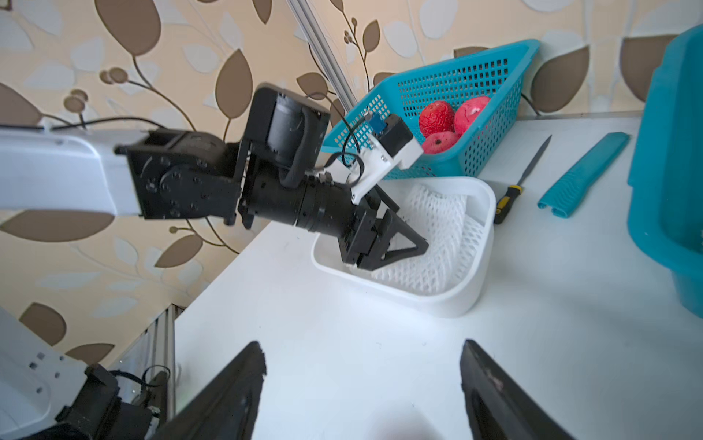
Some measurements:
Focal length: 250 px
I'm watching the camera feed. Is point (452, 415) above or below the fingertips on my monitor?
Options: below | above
below
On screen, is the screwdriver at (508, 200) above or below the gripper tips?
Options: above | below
above
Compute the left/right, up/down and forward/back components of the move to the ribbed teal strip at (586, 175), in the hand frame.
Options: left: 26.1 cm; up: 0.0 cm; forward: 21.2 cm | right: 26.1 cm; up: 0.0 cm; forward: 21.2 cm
right: 26.1 cm; up: 0.0 cm; forward: 21.2 cm
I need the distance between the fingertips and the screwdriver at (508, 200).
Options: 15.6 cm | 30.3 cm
30.3 cm
